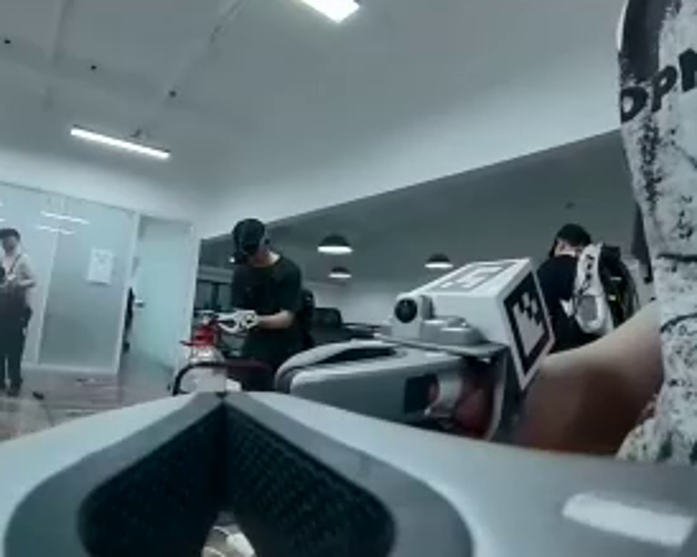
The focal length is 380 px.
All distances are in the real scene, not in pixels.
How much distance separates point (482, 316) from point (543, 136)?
8.753ft

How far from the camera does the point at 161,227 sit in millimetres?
4605

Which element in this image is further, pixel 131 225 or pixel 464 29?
pixel 131 225

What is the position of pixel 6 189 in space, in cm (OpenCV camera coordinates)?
(-395.1, -95.0, 324.6)

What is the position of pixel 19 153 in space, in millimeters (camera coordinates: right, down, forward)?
(-3878, -1430, 3313)

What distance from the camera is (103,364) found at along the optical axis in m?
4.14

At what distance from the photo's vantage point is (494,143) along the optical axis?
2.65m

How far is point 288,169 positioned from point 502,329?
3.92 m

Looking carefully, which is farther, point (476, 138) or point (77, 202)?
point (77, 202)

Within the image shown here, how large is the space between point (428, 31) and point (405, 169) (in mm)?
1150

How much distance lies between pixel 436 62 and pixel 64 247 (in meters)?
4.45

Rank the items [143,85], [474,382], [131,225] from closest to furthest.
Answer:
[474,382] → [143,85] → [131,225]

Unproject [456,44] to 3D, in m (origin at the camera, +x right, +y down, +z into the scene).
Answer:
(0.940, -1.752, 2.771)

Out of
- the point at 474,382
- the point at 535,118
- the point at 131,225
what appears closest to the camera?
the point at 474,382

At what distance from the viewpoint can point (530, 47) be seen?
8.049ft

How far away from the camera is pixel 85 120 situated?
366.0 cm

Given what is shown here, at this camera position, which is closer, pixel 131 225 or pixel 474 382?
pixel 474 382

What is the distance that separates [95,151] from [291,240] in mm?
2861

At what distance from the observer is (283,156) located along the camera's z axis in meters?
3.96

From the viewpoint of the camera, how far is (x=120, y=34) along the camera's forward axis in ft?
8.35

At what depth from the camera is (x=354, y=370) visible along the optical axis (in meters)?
0.19

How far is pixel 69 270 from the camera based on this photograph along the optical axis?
3833mm

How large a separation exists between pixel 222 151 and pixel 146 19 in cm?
229.2
